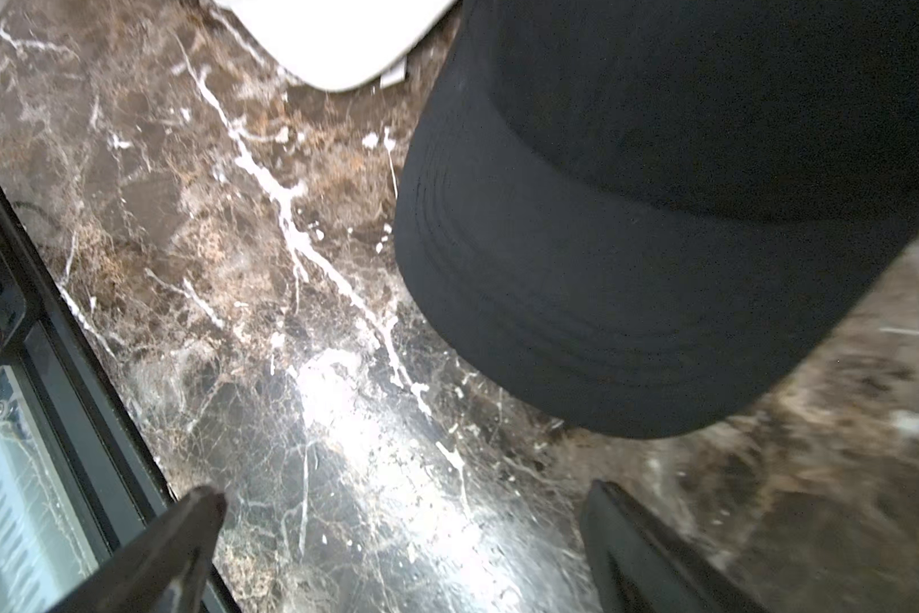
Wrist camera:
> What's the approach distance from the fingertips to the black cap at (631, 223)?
Roughly 7.3cm.
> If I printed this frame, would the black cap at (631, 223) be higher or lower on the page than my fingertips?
Higher.
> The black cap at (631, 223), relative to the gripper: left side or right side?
Right.
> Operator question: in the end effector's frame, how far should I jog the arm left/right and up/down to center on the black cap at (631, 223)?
Right by 8.2cm, up by 4.5cm.
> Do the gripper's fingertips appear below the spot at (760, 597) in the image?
No.
